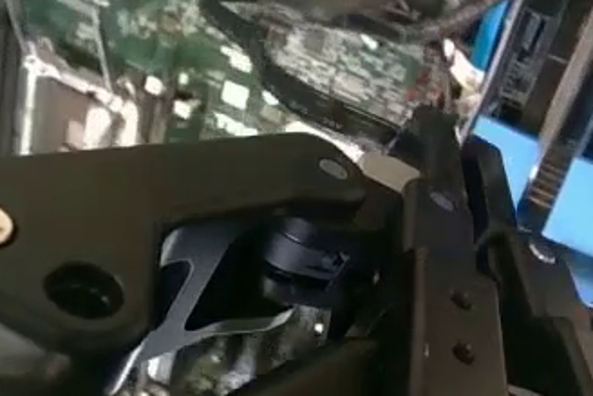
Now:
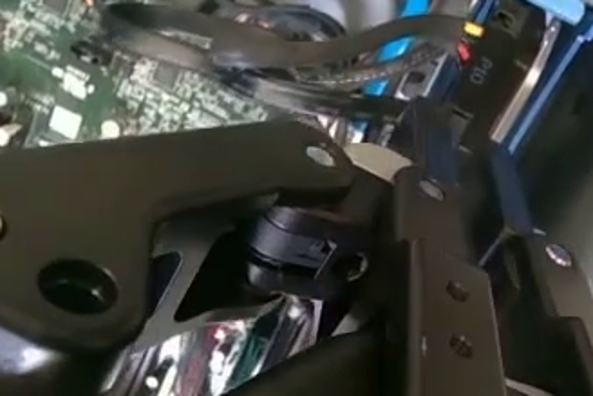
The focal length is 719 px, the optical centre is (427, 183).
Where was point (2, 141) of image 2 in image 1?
[185, 115]
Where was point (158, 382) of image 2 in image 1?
hidden
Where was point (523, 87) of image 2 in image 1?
out of view
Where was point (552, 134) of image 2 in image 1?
out of view
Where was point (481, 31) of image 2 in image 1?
out of view
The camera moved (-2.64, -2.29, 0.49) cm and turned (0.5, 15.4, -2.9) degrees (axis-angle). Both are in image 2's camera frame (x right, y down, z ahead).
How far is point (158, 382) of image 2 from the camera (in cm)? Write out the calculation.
In image 1: hidden, so can't triangulate
Estimated depth ≈ 36.9 cm
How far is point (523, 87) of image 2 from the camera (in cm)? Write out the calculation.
In image 1: out of view, so can't triangulate
Estimated depth ≈ 19.2 cm
